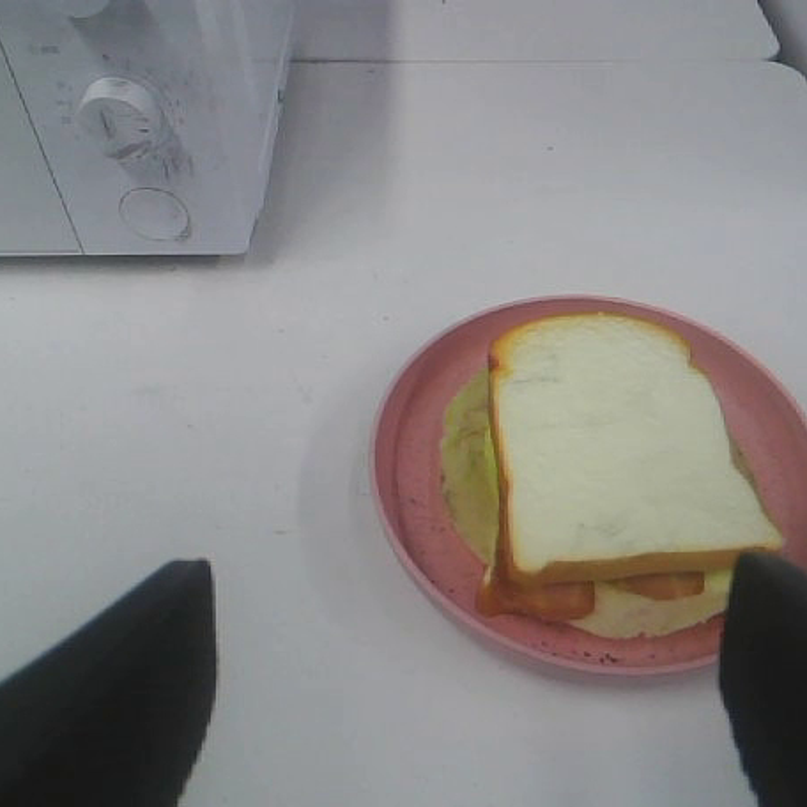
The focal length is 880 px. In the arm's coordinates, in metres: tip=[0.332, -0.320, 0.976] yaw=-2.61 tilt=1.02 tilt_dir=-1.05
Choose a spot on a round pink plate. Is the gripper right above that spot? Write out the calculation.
Round pink plate: at (420, 514)
Going straight down, the gripper lands: below the picture
Gap right in the picture ≈ -0.010 m
Gap up in the picture ≈ 0.154 m
Picture right, in the arm's axes = (cos(yaw), sin(yaw)) = (cos(-2.61), sin(-2.61)) = (-0.862, -0.507)
Picture up, in the arm's axes = (-sin(yaw), cos(yaw)) = (0.507, -0.862)
Move = gap right × picture right + gap up × picture up = -0.010 × (-0.862, -0.507) + 0.154 × (0.507, -0.862) = (0.087, -0.128) m
Goal = tip + move = (0.332, -0.320) + (0.087, -0.128) = (0.419, -0.448) m
Length of the move = √(0.087² + (-0.128)²) = 0.155 m
Lined up (within 0.02 m)? 0.155 ≥ 0.02, so no
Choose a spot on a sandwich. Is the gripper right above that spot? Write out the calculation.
Sandwich: at (622, 468)
Going straight down, the gripper lands: below the picture
Gap right in the picture ≈ 0.075 m
Gap up in the picture ≈ 0.152 m
Picture right, in the arm's axes = (cos(yaw), sin(yaw)) = (cos(-2.61), sin(-2.61)) = (-0.862, -0.507)
Picture up, in the arm's axes = (-sin(yaw), cos(yaw)) = (0.507, -0.862)
Move = gap right × picture right + gap up × picture up = 0.075 × (-0.862, -0.507) + 0.152 × (0.507, -0.862) = (0.012, -0.169) m
Goal = tip + move = (0.332, -0.320) + (0.012, -0.169) = (0.344, -0.489) m
Length of the move = √(0.012² + (-0.169)²) = 0.169 m
Lined up (within 0.02 m)? 0.169 ≥ 0.02, so no
